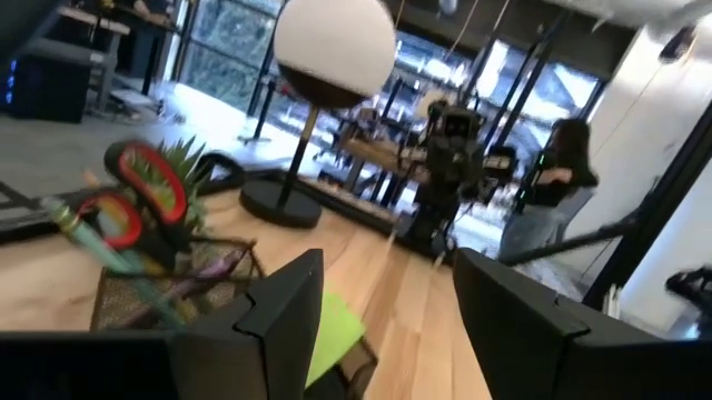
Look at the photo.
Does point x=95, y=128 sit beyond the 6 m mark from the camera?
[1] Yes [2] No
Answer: [2] No
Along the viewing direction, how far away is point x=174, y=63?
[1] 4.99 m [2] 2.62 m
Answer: [1] 4.99 m
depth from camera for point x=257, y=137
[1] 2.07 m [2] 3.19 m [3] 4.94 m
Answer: [3] 4.94 m
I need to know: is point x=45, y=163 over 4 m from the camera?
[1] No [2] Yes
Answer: [1] No
